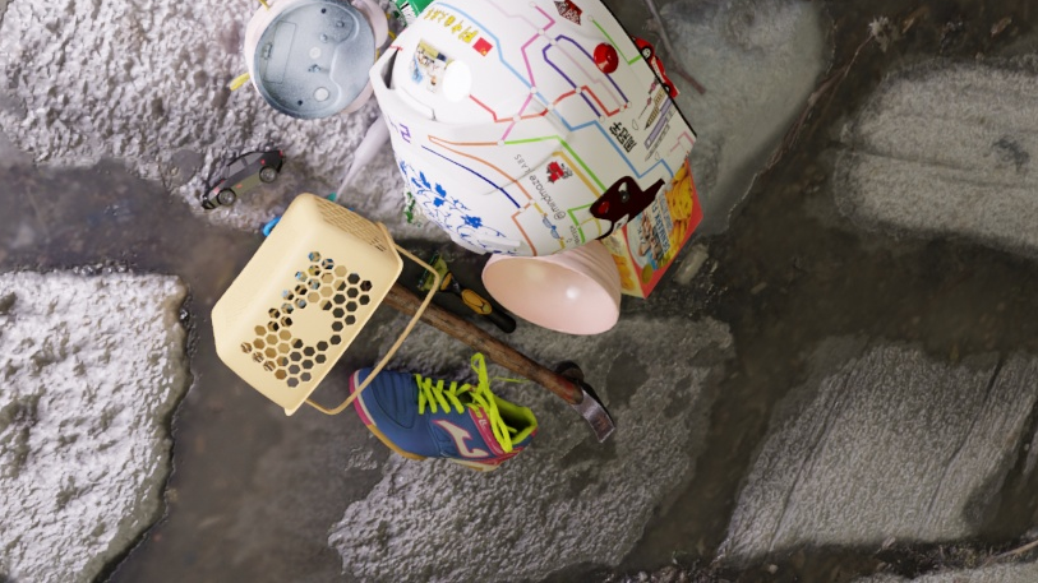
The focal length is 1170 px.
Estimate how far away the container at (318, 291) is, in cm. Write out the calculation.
Edges: (367, 218), (245, 382)
True size ≈ 19.7 cm
Size in the image = √((367 - 245)² + (382 - 218)²) = 204 px
Distance = focal length × true size / size in the image = 1170 × 19.7 / 204 = 113.0 cm
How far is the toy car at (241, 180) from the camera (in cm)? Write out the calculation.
Edges: (199, 201), (284, 153)
True size ≈ 9.2 cm
Size in the image = √((284 - 199)² + (201 - 153)²) = 98 px
Distance = focal length × true size / size in the image = 1170 × 9.2 / 98 = 109.8 cm
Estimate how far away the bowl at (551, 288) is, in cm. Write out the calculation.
Edges: (484, 286), (621, 286)
True size ≈ 14.5 cm
Size in the image = 621 - 484 = 137 px
Distance = focal length × true size / size in the image = 1170 × 14.5 / 137 = 123.8 cm
